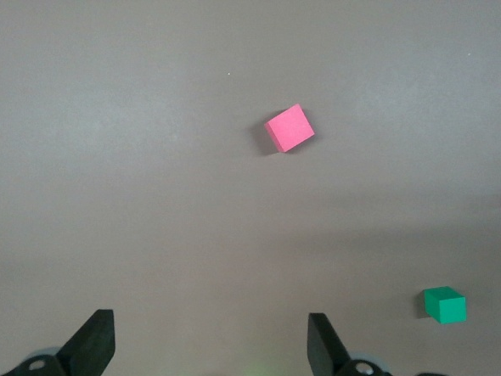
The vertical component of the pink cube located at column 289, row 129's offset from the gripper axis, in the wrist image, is 15.9 cm up.
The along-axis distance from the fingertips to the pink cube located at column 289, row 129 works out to 40.7 cm.
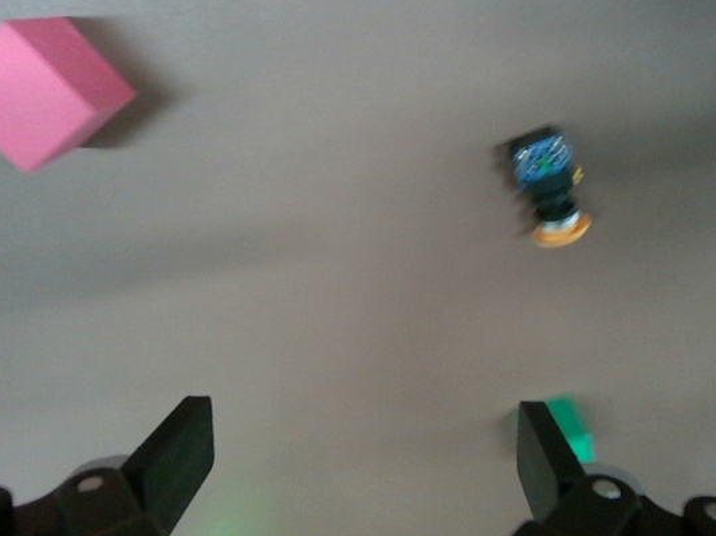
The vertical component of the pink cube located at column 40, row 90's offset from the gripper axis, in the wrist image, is 12.9 cm up.
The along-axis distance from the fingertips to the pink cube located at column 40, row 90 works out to 12.5 cm.
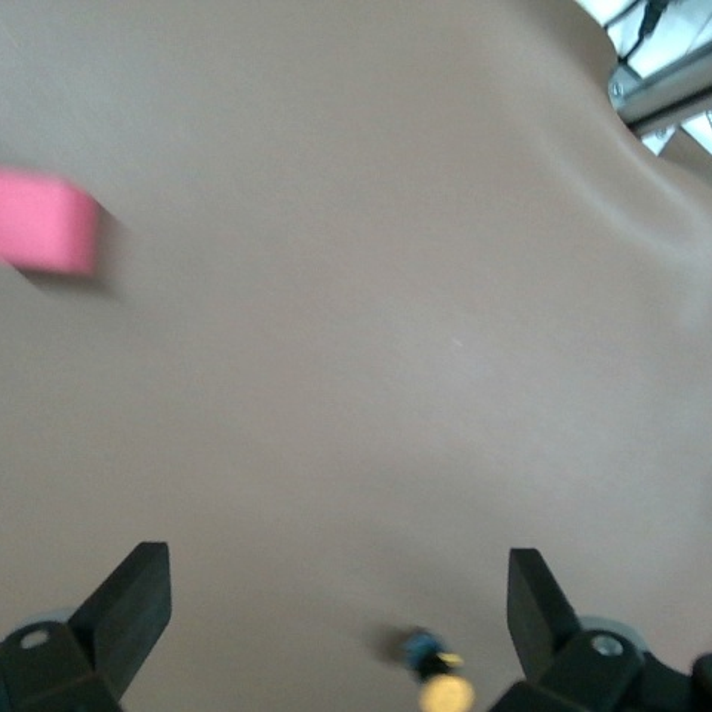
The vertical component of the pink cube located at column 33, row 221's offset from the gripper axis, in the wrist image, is 14.0 cm up.
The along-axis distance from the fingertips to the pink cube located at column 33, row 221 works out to 25.0 cm.
